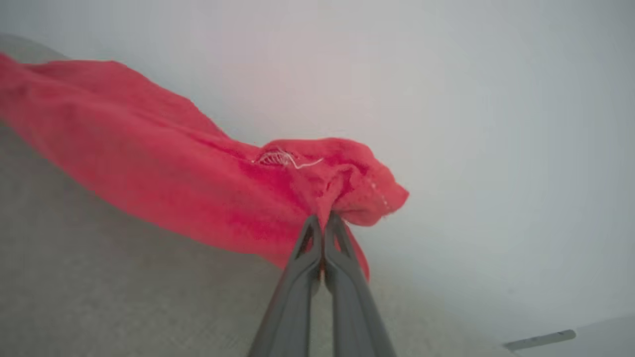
Prompt: How much distance separates the camera from pixel <449, 100>? Round it.
Response: 0.24 m

Prompt: How much distance separates the camera from pixel <444, 83>? Round it.
Response: 0.24 m

Prompt: How much distance separates the camera from pixel <496, 197>? Round it.
Response: 0.28 m

